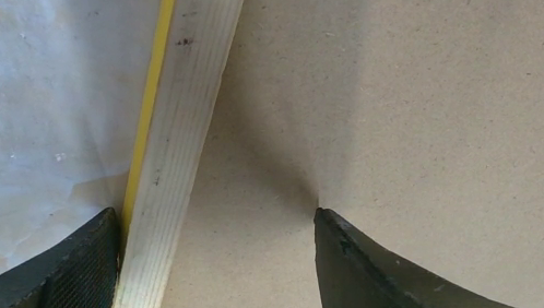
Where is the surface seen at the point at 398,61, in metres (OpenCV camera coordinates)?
(0.036, -0.027, 0.143)

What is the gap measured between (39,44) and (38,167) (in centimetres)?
3.8

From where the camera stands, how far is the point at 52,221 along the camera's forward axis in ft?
0.47

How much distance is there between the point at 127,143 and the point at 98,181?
16mm

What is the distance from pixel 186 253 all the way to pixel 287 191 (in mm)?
41

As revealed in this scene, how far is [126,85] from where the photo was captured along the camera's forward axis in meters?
0.12

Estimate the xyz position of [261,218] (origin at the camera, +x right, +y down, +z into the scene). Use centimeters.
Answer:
(-0.4, 2.2, 16.3)

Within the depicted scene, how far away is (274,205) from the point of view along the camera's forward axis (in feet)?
0.53

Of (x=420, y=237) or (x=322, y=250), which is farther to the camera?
(x=420, y=237)

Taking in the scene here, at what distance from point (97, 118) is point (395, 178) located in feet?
0.33

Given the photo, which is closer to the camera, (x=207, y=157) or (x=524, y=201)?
(x=207, y=157)

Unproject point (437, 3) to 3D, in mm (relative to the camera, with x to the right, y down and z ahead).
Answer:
(45, -42, 136)

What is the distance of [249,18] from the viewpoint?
0.12 m

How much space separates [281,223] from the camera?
0.17 meters

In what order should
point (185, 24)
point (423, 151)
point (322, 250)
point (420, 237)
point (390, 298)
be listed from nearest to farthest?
point (390, 298), point (185, 24), point (322, 250), point (423, 151), point (420, 237)

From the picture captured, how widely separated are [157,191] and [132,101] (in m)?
0.03

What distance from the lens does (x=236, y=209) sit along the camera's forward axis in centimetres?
15.8

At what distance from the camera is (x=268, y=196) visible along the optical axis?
15.8 centimetres

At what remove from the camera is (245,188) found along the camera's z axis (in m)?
0.15

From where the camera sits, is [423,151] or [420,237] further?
[420,237]

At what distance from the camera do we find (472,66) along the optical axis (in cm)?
15.0

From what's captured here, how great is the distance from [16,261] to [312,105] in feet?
0.36

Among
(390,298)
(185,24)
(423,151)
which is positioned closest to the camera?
(390,298)
